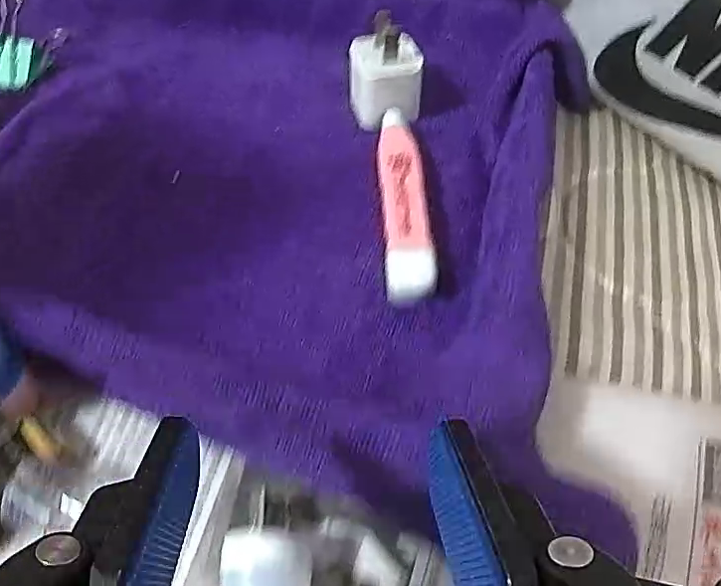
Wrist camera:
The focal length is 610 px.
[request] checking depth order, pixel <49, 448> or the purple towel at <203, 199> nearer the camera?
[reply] Pixel <49, 448>
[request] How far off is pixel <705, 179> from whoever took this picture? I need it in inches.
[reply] 9.6 inches
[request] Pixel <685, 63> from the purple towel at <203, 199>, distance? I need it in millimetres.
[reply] 198 millimetres
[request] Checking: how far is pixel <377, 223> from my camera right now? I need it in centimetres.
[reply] 22.0 centimetres
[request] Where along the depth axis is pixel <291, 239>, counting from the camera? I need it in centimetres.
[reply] 21.6 centimetres
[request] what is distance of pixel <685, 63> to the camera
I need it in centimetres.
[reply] 20.3 centimetres
